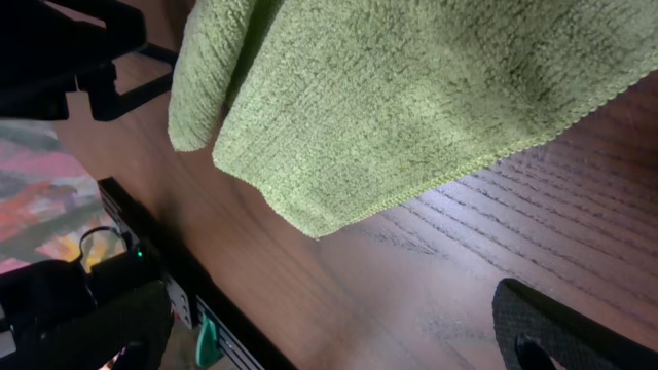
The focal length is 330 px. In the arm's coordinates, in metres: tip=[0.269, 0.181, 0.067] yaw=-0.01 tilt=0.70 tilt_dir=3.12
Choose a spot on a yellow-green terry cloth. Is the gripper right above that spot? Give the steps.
Yellow-green terry cloth: pixel (385, 93)
Spot straight below the gripper: (441, 206)
Gap right in the picture ≈ -0.021 m
Gap up in the picture ≈ 0.051 m
Picture right, in the arm's axes = (cos(yaw), sin(yaw)) = (cos(-0.01), sin(-0.01)) = (1.000, -0.010)
Picture up, in the arm's axes = (-sin(yaw), cos(yaw)) = (0.010, 1.000)
Move = gap right × picture right + gap up × picture up = -0.021 × (1.000, -0.010) + 0.051 × (0.010, 1.000) = (-0.020, 0.051) m
Goal = tip + move = (0.269, 0.181) + (-0.020, 0.051) = (0.249, 0.232) m
Distance to move = √((-0.020)² + 0.051²) = 0.055 m
Lined up (within 0.02 m)? 0.055 ≥ 0.02, so no
